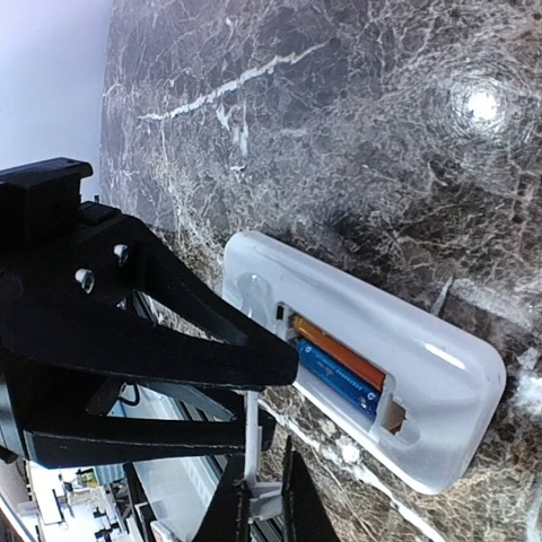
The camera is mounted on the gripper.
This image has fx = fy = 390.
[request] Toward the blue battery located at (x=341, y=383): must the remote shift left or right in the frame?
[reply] Left
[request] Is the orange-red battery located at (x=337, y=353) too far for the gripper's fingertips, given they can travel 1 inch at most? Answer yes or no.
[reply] Yes
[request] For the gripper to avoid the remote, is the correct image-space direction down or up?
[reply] Down
